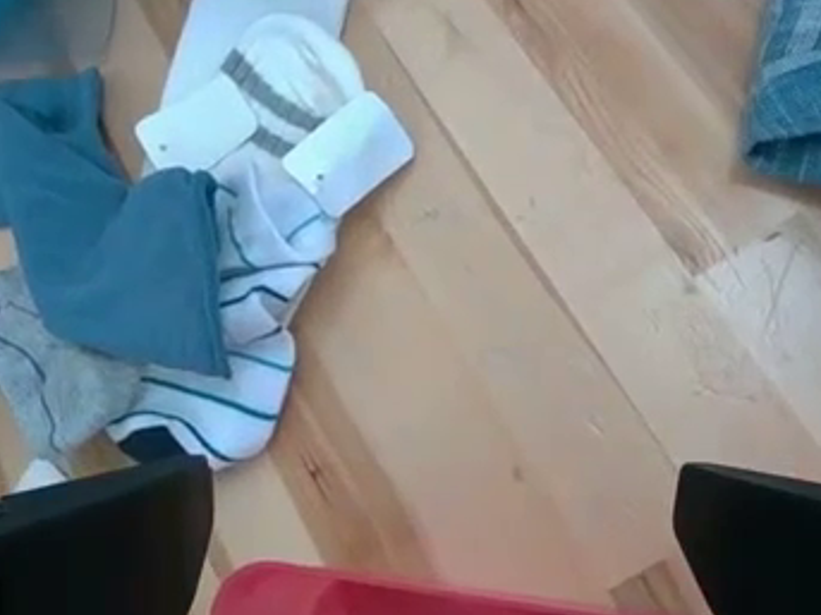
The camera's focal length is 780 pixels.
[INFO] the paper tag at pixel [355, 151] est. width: 1.3 inches
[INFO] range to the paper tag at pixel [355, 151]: 12.4 inches
